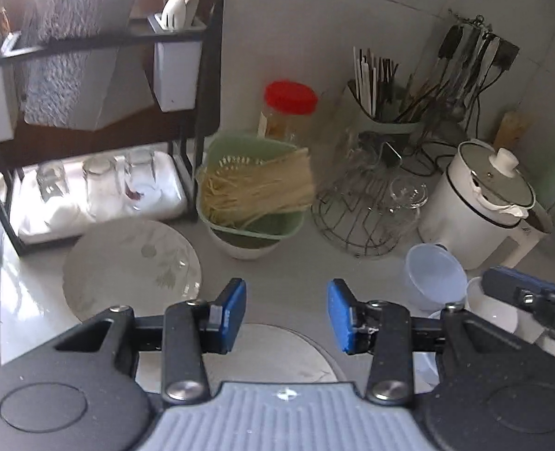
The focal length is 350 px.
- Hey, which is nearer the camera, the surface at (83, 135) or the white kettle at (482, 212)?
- It looks like the surface at (83, 135) is nearer.
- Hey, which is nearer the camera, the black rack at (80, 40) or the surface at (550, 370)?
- It looks like the surface at (550, 370) is nearer.
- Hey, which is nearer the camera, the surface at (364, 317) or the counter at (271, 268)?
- It looks like the surface at (364, 317) is nearer.
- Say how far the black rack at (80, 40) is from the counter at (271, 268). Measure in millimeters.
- 384 millimeters or so.
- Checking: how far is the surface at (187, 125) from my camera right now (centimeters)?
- About 44.1 centimeters from the camera.
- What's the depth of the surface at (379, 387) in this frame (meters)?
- Looks like 0.063 meters.
